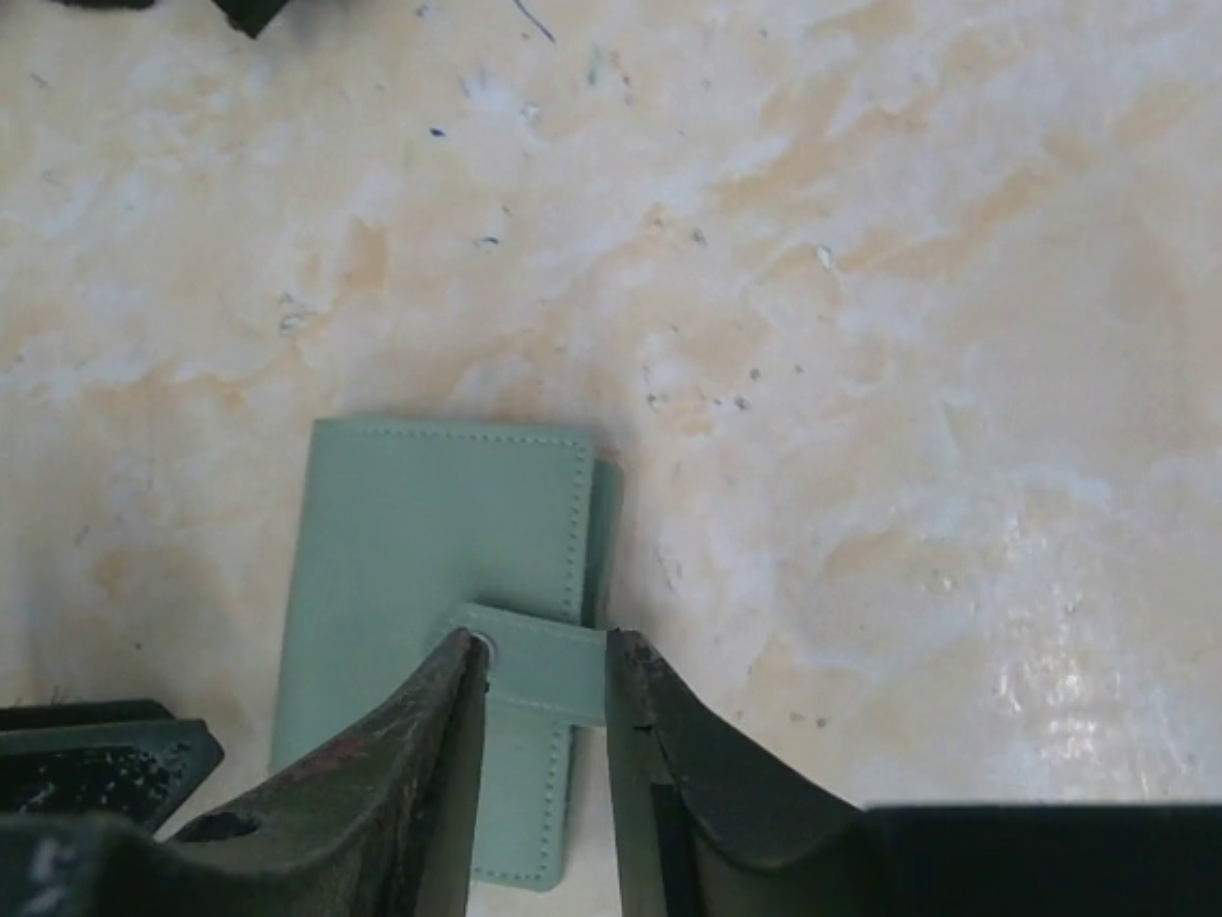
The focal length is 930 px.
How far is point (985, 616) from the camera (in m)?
0.20
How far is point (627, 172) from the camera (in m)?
0.23
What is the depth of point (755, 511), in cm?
21.8
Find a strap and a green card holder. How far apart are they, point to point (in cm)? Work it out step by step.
Strap: pixel (543, 653), depth: about 20.5 cm
Green card holder: pixel (456, 511), depth: about 21.8 cm
Offset in the image plane: about 3.8 cm
Depth offset = 21.8 - 20.5 = 1.3 cm
Distance = sqrt(offset in the image plane^2 + depth offset^2) = sqrt(3.8^2 + 1.3^2) = 4.0 cm
